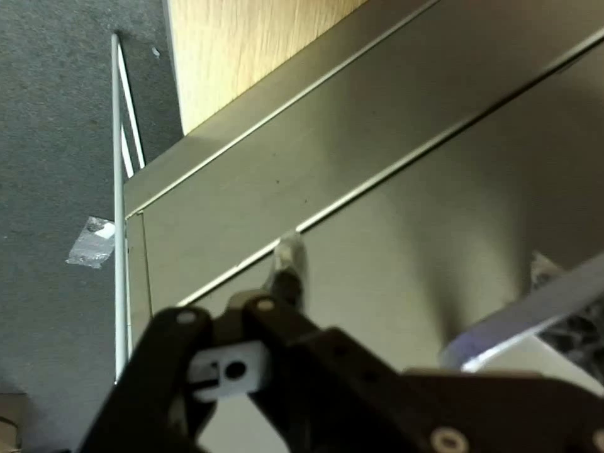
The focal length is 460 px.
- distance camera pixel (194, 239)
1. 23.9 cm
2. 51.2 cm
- 1
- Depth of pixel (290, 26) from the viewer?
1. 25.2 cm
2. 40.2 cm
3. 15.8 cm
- 1
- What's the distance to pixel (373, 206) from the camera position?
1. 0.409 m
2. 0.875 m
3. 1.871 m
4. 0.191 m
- 4
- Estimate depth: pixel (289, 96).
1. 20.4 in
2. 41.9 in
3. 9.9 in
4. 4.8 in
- 3
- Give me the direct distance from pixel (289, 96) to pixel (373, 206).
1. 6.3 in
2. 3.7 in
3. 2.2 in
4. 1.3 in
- 2
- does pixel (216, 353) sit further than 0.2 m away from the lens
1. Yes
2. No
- 2
